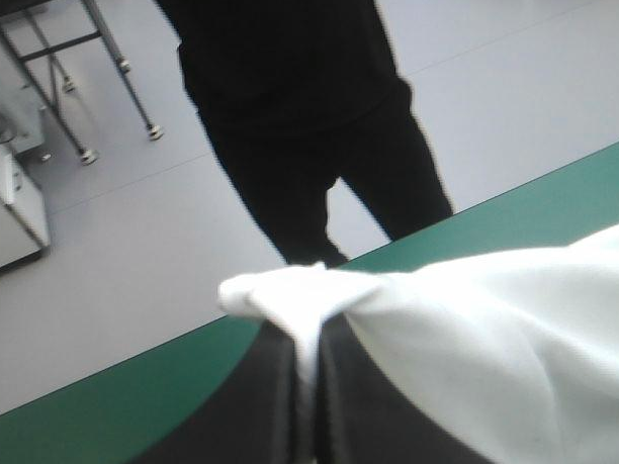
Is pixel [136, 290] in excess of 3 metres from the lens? nope
